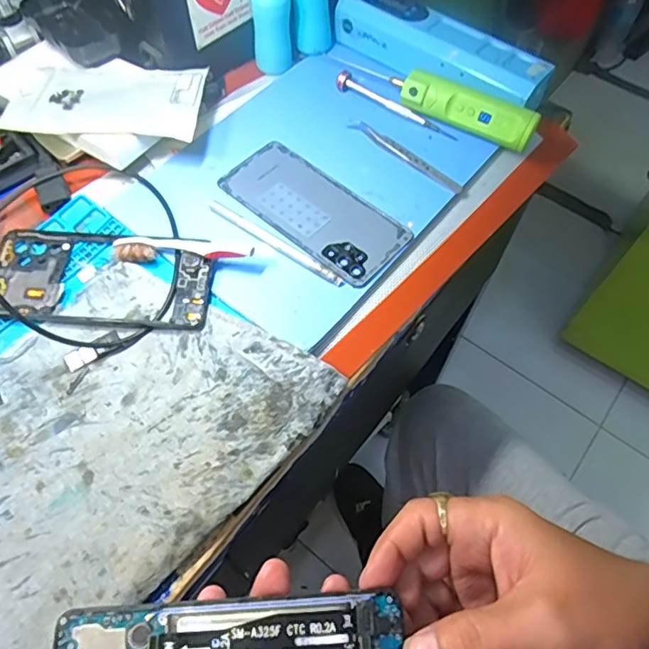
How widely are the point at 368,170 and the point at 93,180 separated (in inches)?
9.17

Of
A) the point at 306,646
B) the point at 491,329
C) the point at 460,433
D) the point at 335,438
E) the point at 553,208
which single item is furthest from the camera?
the point at 553,208

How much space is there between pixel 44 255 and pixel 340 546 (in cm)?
86.9

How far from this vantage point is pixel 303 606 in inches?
9.68

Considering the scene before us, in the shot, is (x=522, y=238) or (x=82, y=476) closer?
(x=82, y=476)

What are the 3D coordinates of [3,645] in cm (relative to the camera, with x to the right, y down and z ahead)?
(-16.8, 16.8, 28.5)

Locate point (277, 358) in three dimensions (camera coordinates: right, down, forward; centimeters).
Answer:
(-3.1, 2.3, 36.6)

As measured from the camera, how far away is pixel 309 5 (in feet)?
1.650

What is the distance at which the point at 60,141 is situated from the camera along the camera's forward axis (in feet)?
1.501

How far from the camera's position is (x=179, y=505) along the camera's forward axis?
12.70 inches

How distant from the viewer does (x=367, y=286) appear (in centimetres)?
40.4

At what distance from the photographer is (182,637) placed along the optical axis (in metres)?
0.236

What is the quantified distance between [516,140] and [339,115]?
0.158 metres

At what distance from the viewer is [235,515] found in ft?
1.086

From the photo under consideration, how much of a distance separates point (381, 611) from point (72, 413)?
0.746 ft

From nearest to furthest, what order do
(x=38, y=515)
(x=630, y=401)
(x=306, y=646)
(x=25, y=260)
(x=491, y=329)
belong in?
1. (x=306, y=646)
2. (x=38, y=515)
3. (x=25, y=260)
4. (x=630, y=401)
5. (x=491, y=329)

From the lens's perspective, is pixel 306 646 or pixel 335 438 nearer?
pixel 306 646

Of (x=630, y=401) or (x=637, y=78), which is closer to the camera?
(x=630, y=401)

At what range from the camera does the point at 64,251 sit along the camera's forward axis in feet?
1.335

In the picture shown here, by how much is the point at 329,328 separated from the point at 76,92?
30.5 cm

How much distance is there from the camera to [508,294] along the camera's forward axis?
4.768 feet

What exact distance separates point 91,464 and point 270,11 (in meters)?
0.406

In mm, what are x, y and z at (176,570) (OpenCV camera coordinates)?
(-85, 142, 313)
